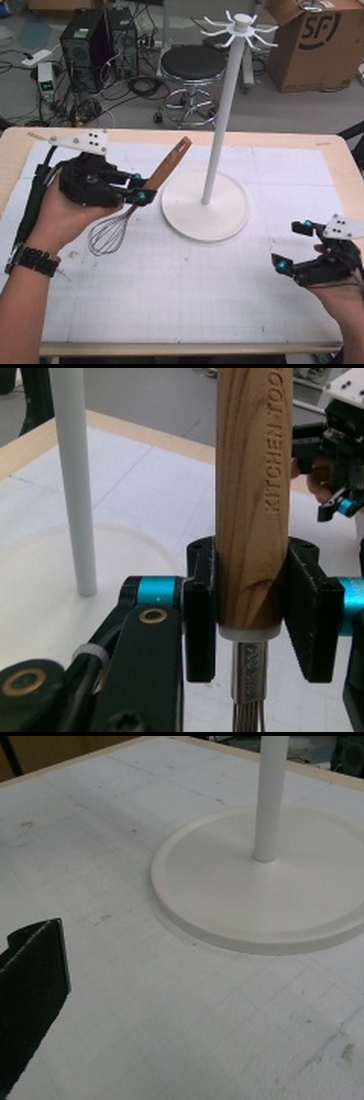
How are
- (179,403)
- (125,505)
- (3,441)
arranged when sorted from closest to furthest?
(125,505)
(3,441)
(179,403)

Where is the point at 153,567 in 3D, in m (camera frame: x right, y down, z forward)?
(-0.031, 0.020, 0.379)

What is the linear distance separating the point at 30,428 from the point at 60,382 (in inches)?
49.14

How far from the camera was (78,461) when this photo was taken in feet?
0.79

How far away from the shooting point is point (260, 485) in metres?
0.08

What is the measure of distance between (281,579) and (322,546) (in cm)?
42.3

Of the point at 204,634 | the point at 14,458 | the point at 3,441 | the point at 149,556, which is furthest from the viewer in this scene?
the point at 3,441

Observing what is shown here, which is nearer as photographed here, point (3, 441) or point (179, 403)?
point (3, 441)

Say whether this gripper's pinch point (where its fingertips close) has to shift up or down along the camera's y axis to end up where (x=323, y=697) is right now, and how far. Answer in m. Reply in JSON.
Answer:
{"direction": "down", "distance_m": 0.134}

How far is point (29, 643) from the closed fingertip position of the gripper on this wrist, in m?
0.25

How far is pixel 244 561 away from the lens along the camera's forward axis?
0.08 meters

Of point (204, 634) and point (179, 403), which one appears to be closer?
point (204, 634)

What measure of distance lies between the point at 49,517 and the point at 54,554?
80mm

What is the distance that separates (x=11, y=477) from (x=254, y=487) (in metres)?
0.48

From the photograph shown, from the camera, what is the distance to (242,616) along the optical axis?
8.1 cm

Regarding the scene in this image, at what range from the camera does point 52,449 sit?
0.54 metres

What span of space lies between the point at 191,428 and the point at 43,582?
1.91 meters

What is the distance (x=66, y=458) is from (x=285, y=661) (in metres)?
0.27

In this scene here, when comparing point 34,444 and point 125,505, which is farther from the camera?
point 34,444

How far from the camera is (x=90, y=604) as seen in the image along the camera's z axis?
0.33 m

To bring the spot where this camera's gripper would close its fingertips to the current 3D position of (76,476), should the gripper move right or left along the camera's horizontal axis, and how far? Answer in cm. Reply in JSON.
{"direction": "left", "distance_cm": 9.8}

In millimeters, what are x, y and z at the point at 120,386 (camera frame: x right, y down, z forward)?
(-426, -1151, 2376)

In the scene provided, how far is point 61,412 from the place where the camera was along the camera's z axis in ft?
0.72

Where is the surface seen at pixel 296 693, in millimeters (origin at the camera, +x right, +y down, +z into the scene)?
(108, 136, 300)

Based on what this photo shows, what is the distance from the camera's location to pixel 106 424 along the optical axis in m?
0.65

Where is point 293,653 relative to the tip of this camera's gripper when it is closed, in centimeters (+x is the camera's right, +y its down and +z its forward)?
(9.3, 10.0, 21.8)

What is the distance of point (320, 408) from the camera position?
8.681 ft
